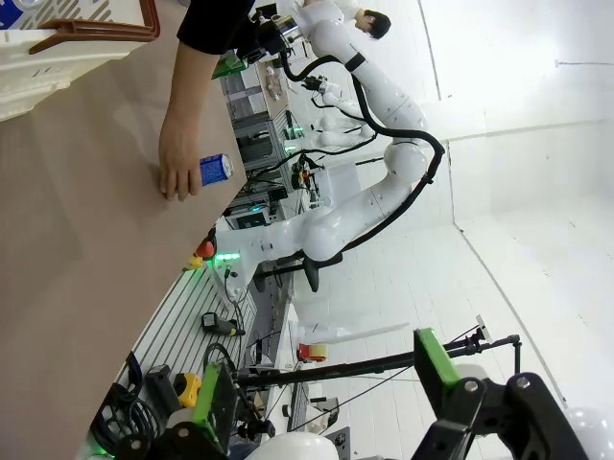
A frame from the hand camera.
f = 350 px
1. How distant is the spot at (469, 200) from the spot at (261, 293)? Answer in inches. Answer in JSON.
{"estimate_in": 125.5}
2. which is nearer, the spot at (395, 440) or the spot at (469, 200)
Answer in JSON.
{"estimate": "spot at (395, 440)"}
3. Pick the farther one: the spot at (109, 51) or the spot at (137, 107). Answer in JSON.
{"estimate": "spot at (137, 107)"}
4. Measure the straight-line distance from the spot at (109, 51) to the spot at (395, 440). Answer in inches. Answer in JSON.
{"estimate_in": 106.4}
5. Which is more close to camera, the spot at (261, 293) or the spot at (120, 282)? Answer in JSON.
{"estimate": "spot at (120, 282)"}
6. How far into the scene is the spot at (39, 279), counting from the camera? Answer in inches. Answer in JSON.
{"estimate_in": 12.5}
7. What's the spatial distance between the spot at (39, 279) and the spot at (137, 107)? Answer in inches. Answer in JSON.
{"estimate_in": 16.5}
